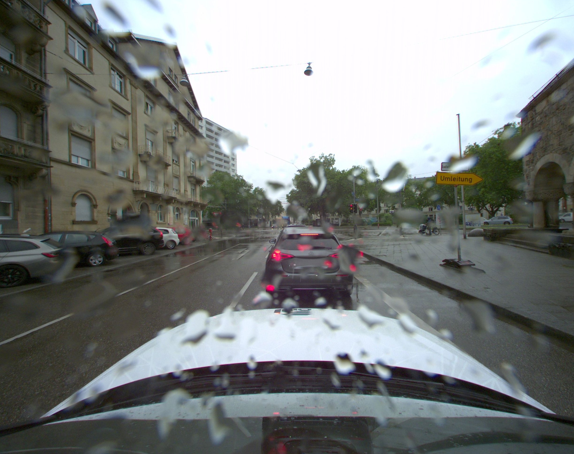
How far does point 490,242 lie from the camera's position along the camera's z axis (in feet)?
37.5

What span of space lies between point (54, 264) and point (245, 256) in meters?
6.59

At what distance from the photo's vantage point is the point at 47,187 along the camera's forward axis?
44.2ft

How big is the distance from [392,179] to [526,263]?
438cm

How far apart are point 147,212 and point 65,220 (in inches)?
333

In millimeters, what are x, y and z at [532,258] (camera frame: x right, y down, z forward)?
(7429, 939, 6832)

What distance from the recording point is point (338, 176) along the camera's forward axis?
200ft

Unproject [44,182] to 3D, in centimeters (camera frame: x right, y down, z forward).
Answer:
(-1399, -251, 1328)

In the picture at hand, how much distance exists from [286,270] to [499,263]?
6.59 m

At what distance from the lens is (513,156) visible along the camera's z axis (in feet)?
18.6

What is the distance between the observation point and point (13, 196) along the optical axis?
12.0 metres

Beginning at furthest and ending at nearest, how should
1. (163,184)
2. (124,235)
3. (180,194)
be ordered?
1. (180,194)
2. (163,184)
3. (124,235)

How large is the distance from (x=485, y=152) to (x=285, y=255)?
19.9ft

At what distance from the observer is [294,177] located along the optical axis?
77.1 m

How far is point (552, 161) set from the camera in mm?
9730

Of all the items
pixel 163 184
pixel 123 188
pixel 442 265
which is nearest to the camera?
pixel 442 265

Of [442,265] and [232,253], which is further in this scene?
[232,253]

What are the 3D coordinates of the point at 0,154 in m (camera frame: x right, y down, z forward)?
(-13.08, -3.27, 10.47)

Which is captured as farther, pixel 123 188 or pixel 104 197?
pixel 123 188

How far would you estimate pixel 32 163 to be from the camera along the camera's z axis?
38.4ft

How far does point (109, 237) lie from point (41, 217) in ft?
22.5

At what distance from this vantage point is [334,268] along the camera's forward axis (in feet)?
13.9

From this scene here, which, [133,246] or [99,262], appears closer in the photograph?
[99,262]
